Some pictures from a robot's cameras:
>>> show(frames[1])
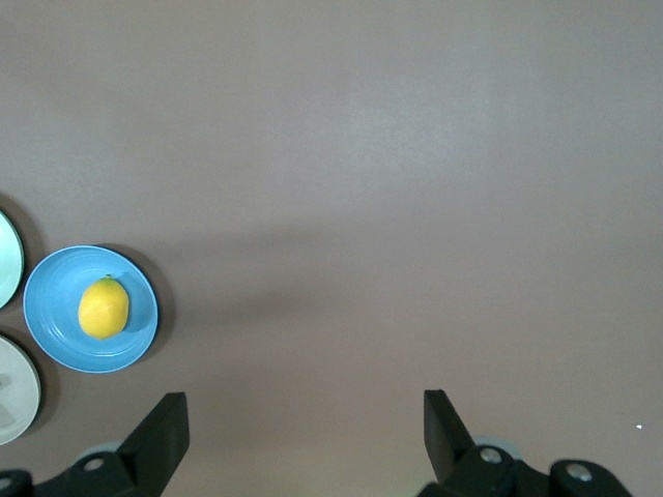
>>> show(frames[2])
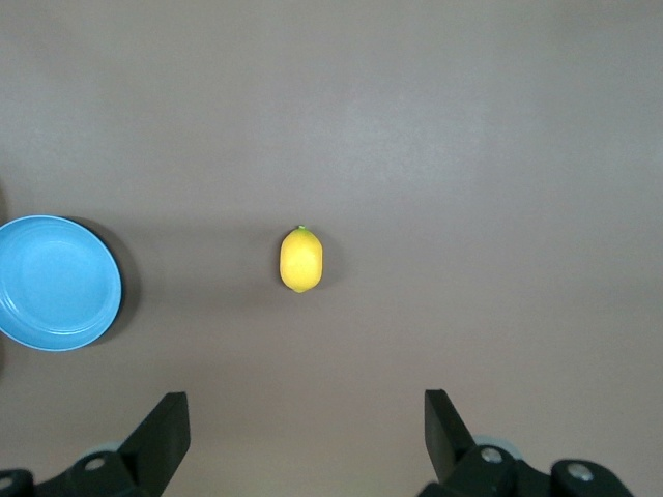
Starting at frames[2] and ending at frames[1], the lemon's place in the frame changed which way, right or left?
left
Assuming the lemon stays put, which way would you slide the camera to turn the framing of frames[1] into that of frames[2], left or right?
left
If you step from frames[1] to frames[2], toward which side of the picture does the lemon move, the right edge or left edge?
right edge
